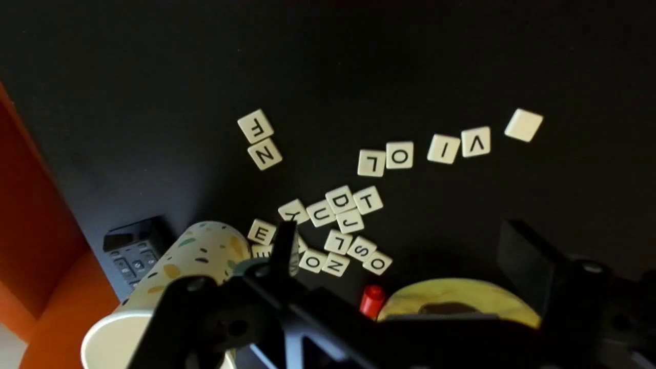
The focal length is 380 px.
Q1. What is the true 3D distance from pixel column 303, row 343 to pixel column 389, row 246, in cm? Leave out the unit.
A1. 22.4

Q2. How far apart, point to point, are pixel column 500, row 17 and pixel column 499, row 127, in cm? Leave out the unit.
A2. 7.1

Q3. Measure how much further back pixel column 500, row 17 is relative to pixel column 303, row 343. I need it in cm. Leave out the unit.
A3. 13.4

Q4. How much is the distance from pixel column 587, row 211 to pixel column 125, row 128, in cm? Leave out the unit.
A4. 35.4

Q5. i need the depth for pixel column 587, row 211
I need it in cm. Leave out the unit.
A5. 29.5

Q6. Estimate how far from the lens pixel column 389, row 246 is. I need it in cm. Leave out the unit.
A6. 31.3

